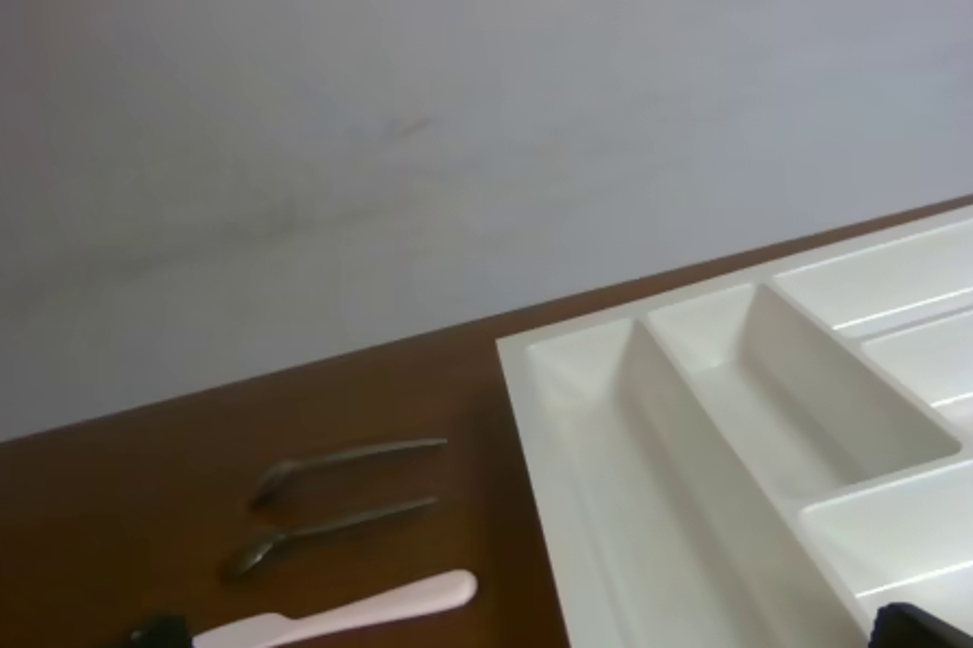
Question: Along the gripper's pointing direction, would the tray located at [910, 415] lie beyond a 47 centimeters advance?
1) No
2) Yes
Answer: 1

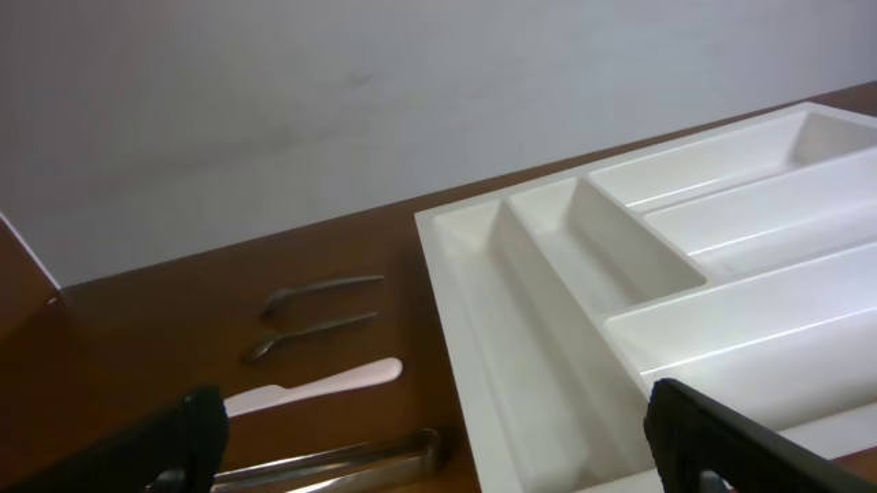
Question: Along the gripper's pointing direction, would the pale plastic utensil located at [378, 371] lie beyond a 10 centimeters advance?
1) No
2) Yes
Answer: 2

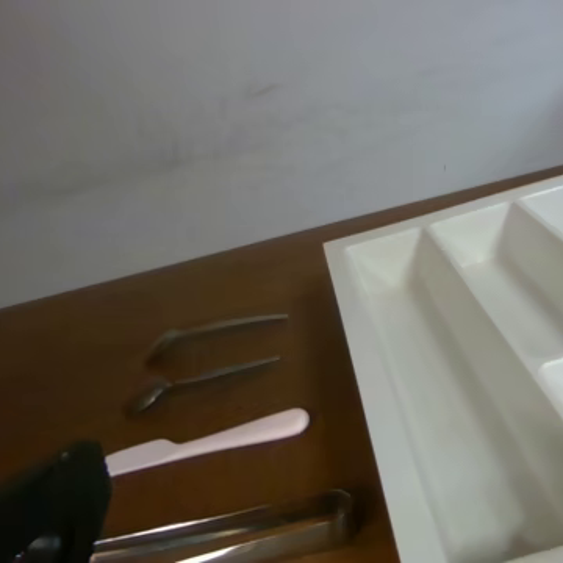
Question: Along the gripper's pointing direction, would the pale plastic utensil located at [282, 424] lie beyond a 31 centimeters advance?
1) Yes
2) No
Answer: 2

